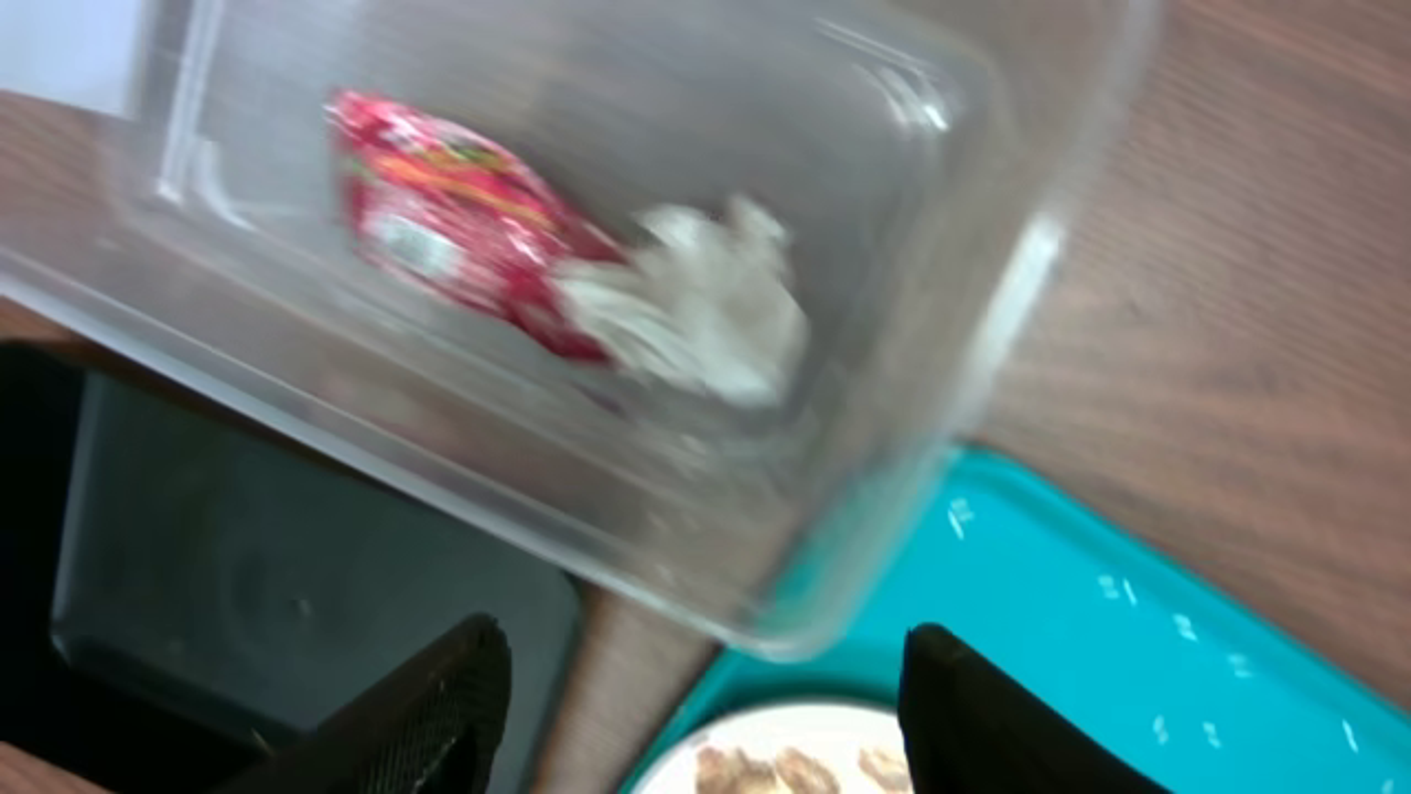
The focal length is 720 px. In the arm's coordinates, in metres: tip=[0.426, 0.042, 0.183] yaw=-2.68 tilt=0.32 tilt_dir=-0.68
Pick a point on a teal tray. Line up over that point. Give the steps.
Teal tray: pixel (1222, 709)
Going straight down, the gripper lands at: (772, 408)
Error right in the image ~ 0.174 m
Error up in the image ~ -0.110 m
Image right, in the arm's axes = (cos(yaw), sin(yaw)) = (cos(-2.68), sin(-2.68)) = (-0.895, -0.445)
Image up, in the arm's axes = (-sin(yaw), cos(yaw)) = (0.445, -0.895)
Move = error right * image right + error up * image up = 0.174 * (-0.895, -0.445) + (-0.110) * (0.445, -0.895) = (-0.205, 0.021) m
New position = tip + move = (0.426, 0.042) + (-0.205, 0.021) = (0.221, 0.063) m
Distance to move = sqrt((-0.205)**2 + 0.021**2) = 0.206 m
Lined up before moving (within 0.02 m)? 0.206 >= 0.02, so no
